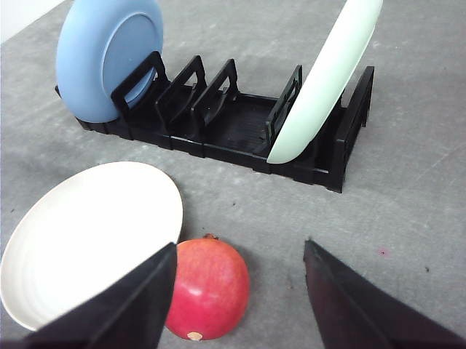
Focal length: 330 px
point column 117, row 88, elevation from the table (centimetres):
7.4
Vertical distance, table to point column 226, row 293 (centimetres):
5.8
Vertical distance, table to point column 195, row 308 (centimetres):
6.1
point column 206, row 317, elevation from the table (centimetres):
5.5
